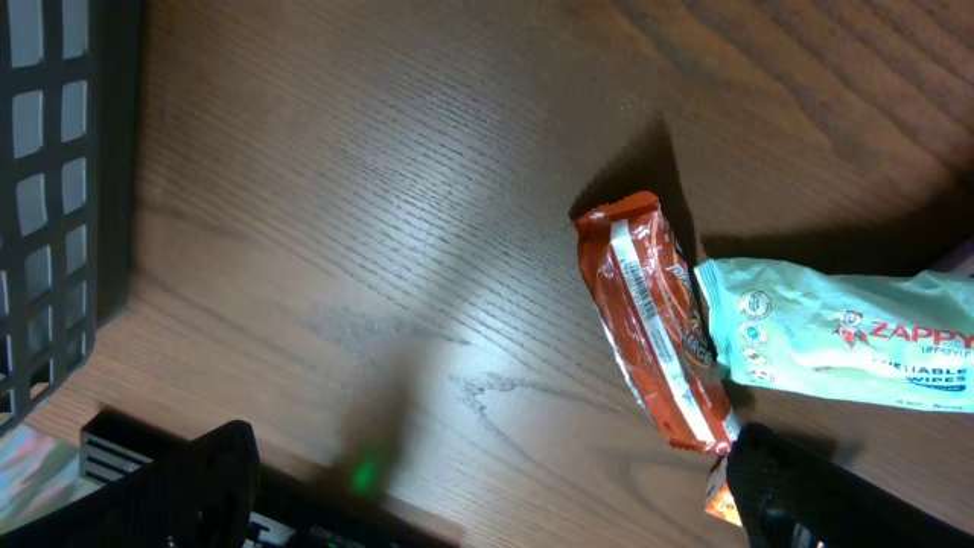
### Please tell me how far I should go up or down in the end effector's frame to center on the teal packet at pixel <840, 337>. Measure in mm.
down by 48 millimetres

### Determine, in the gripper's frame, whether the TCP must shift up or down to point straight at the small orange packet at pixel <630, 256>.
down

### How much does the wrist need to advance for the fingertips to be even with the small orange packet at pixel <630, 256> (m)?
~0.141 metres

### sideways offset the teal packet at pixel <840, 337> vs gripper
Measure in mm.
right by 156 millimetres

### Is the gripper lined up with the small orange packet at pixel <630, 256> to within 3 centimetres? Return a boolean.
false

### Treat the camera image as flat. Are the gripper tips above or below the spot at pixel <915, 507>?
above

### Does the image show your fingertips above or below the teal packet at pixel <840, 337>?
below

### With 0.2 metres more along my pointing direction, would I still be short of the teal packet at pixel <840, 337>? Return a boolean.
false

